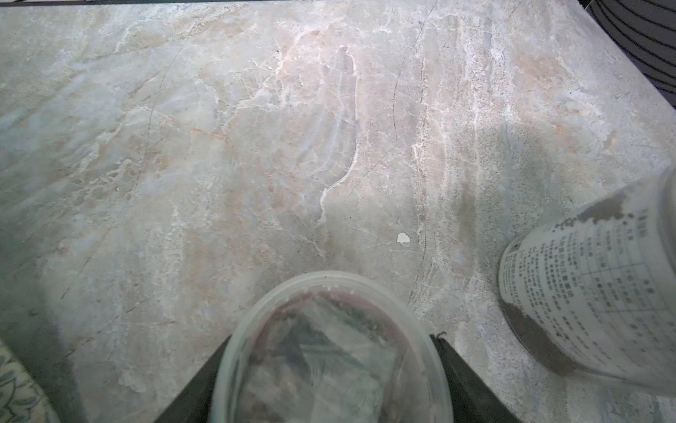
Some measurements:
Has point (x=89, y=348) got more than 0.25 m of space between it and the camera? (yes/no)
no

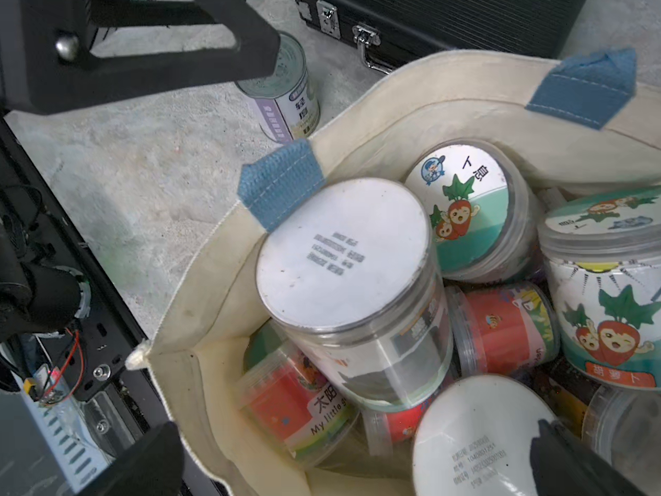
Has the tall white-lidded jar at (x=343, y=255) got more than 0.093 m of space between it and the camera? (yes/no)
yes

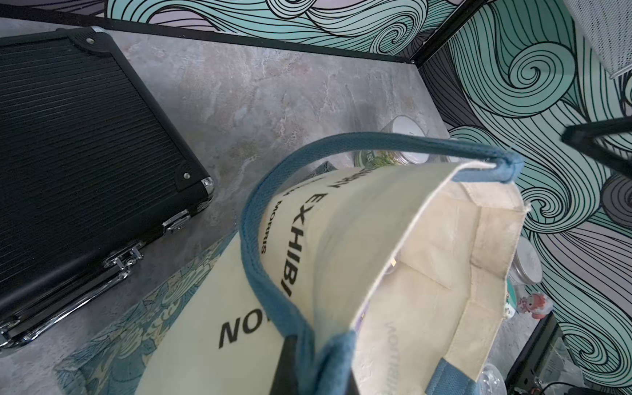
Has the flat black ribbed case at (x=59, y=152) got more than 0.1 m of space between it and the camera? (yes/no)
yes

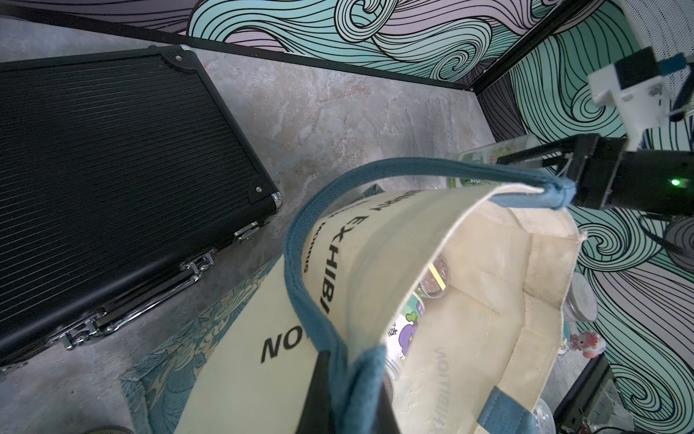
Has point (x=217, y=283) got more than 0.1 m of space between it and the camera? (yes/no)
yes

